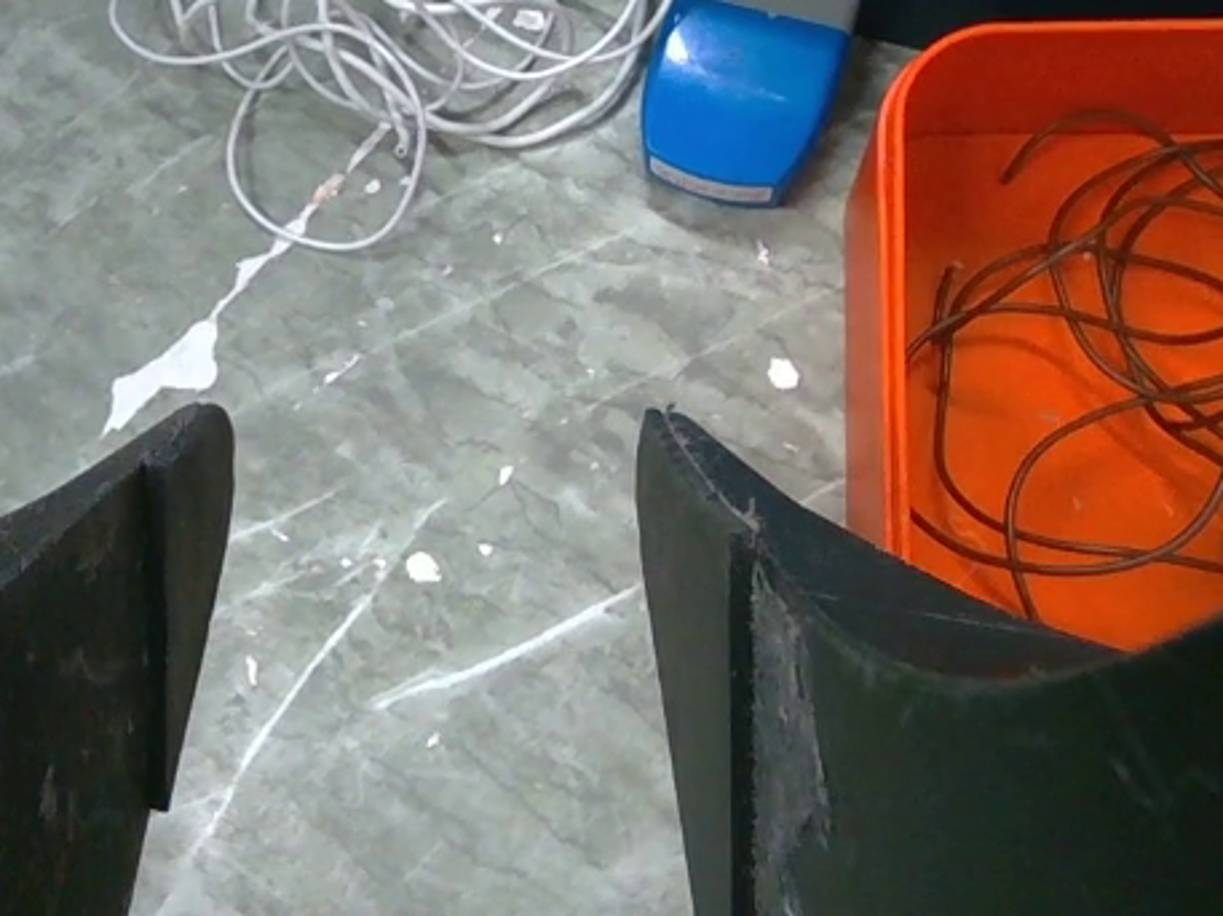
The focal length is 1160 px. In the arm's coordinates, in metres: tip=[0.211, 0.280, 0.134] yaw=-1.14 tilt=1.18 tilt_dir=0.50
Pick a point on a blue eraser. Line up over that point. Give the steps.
Blue eraser: at (742, 73)
Where the gripper would land: (544, 539)
Error right in the picture ~ 0.051 m
Error up in the picture ~ 0.102 m
Picture right, in the arm's axes = (cos(yaw), sin(yaw)) = (cos(-1.14), sin(-1.14)) = (0.418, -0.909)
Picture up, in the arm's axes = (-sin(yaw), cos(yaw)) = (0.909, 0.418)
Move = error right * picture right + error up * picture up = 0.051 * (0.418, -0.909) + 0.102 * (0.909, 0.418) = (0.114, -0.004) m
Goal = tip + move = (0.211, 0.280) + (0.114, -0.004) = (0.325, 0.276) m
Length of the move = sqrt(0.114**2 + (-0.004)**2) = 0.114 m
Already lined up (within 0.02 m)? 0.114 >= 0.02, so no
